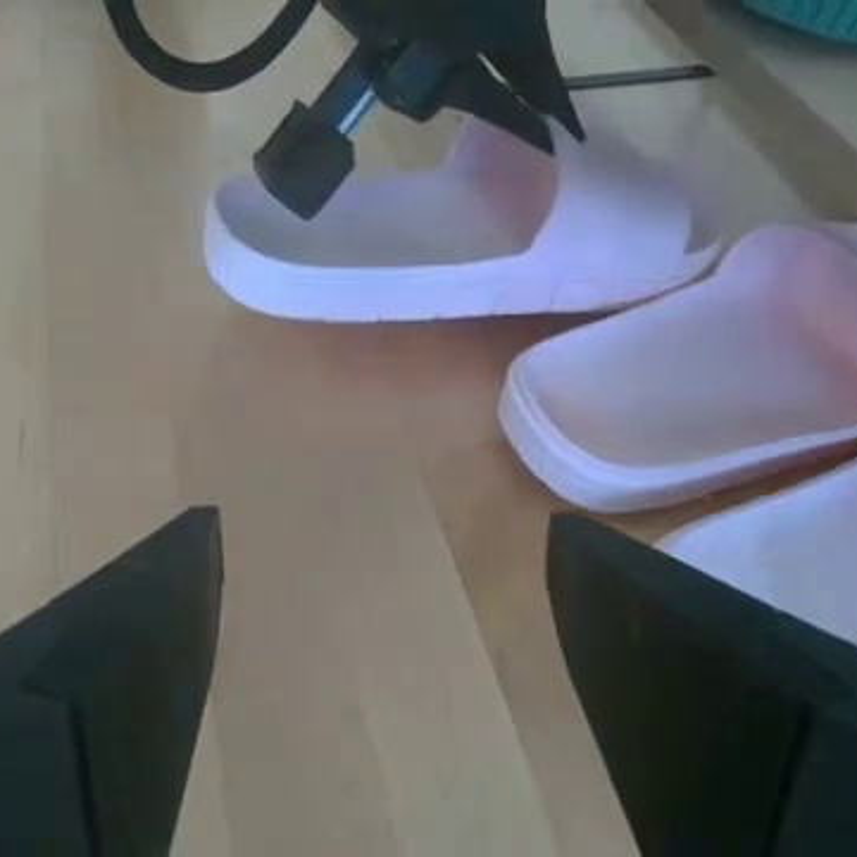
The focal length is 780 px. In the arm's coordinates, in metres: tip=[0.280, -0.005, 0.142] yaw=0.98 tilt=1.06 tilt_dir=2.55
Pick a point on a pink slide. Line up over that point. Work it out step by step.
Pink slide: at (741, 377)
Where the gripper would land: (352, 834)
Error right in the image ≈ 0.163 m
Error up in the image ≈ 0.165 m
Image right, in the arm's axes = (cos(yaw), sin(yaw)) = (cos(0.98), sin(0.98)) = (0.557, 0.830)
Image up, in the arm's axes = (-sin(yaw), cos(yaw)) = (-0.830, 0.557)
Move = error right × image right + error up × image up = 0.163 × (0.557, 0.830) + 0.165 × (-0.830, 0.557) = (-0.046, 0.227) m
Goal = tip + move = (0.280, -0.005) + (-0.046, 0.227) = (0.234, 0.222) m
Distance to move = √((-0.046)² + 0.227²) = 0.232 m
Already lined up (within 0.02 m)? 0.232 ≥ 0.02, so no
